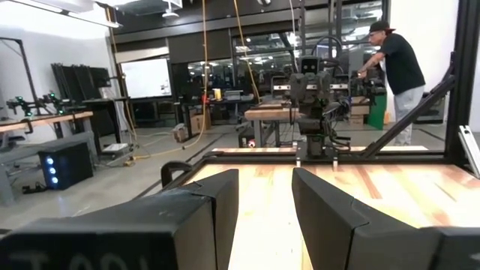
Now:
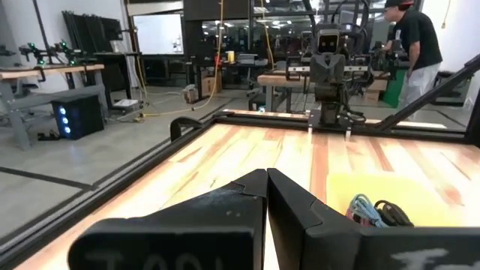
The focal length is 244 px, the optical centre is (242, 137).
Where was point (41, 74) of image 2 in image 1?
[28, 126]
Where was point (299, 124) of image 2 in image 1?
[287, 158]
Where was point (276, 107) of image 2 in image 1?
[265, 139]
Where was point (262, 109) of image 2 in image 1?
[252, 142]
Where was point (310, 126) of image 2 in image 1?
[297, 159]
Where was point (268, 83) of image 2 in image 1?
[255, 118]
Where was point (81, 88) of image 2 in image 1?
[69, 137]
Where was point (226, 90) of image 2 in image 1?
[216, 126]
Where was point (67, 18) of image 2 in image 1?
[56, 70]
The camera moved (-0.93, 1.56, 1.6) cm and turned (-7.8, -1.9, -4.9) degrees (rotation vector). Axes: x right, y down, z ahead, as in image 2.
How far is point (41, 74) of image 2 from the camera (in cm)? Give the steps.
Same point in image 1: (28, 126)
Lens distortion: small
Corrected for the turn = (28, 126) rotated by (7.8, 1.9, 4.9) degrees = (41, 75)
Disparity in y = 75 - 74 = 1 px, too small to triangulate
Depth by eye ≈ 280.7 cm
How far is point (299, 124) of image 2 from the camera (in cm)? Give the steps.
Same point in image 1: (287, 158)
Lens distortion: small
Corrected for the turn = (287, 158) rotated by (7.8, 1.9, 4.9) degrees = (295, 129)
Disparity in y = 129 - 124 = 5 px, too small to triangulate
Depth by eye ≈ 76.4 cm
